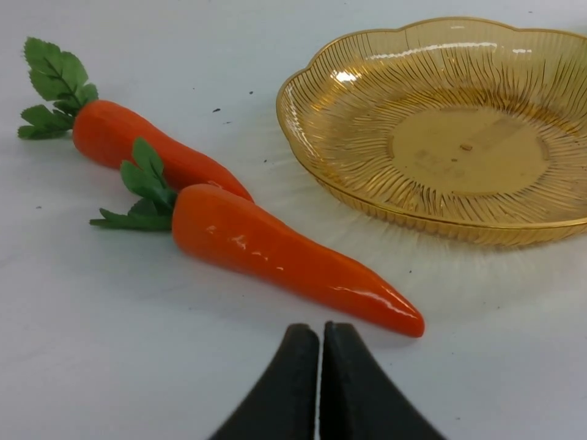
Checking: how far is the spot at x=450, y=349 from my camera right now, in mm? Return JSON.
=> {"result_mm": 255}
How far is the spot at x=295, y=304 from where the picture was taken, in mm? Return JSON.
=> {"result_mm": 280}
what is distance between the spot at x=495, y=231 and the spot at x=203, y=28
In mm, please. Return JSON.
=> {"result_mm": 383}
Is the spot at x=282, y=141 less than 700 millimetres out from the lens? Return JSON.
=> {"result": true}
Distance of the spot at x=495, y=231 from the lens, in mm? Return JSON.
=> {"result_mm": 275}
Could you check which is nearer to the camera, the spot at x=277, y=159 or the spot at x=408, y=291? Return JSON.
=> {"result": "spot at x=408, y=291"}
How far off is the spot at x=203, y=28 from whoever took this picture, in mm? Return JSON.
=> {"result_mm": 546}
